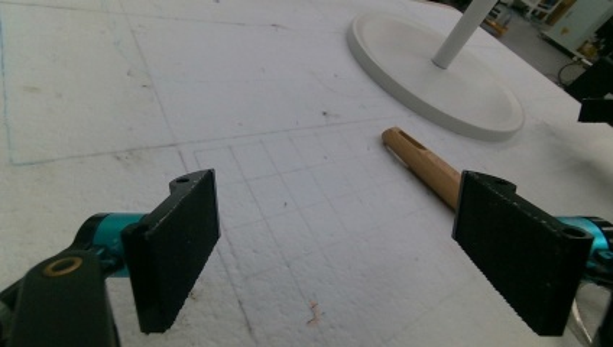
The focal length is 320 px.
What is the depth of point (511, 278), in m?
0.077
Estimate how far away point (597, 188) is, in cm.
31.3
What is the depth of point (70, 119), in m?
0.150
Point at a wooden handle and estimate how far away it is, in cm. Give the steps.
Pixel: (433, 169)
Opposite edges: (415, 174), (434, 154)
Apparent span = √((434 - 415)² + (174 - 154)²) = 28 px
Actual span ≈ 1.8 cm
Distance from the camera = focal length × actual span / apparent span = 320 × 1.8 / 28 = 20.6 cm
